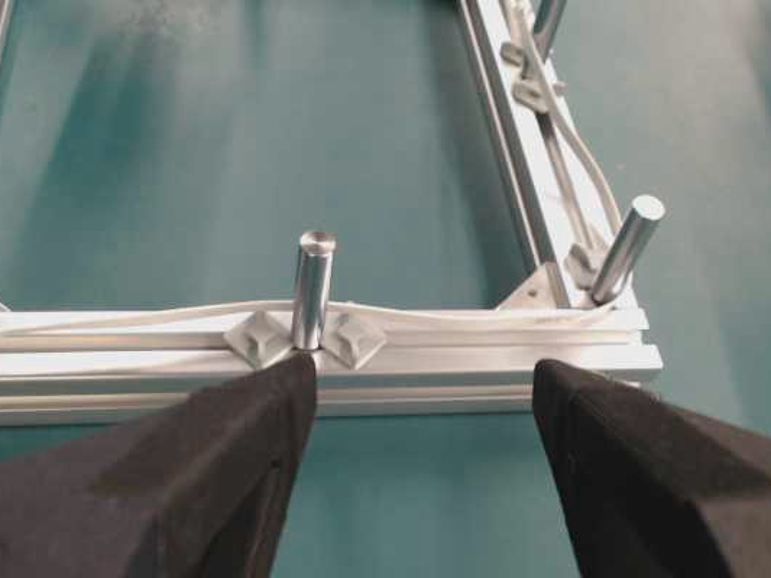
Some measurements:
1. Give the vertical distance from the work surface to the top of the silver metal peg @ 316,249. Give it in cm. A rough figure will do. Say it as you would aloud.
eight centimetres
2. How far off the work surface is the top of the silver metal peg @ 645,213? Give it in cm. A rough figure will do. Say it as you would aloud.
nine centimetres
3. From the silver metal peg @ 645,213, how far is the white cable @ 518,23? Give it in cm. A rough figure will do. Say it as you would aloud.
twenty-one centimetres
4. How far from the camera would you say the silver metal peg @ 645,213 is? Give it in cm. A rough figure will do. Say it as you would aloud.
thirty-three centimetres
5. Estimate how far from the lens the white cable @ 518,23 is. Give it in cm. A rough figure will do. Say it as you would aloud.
forty-nine centimetres
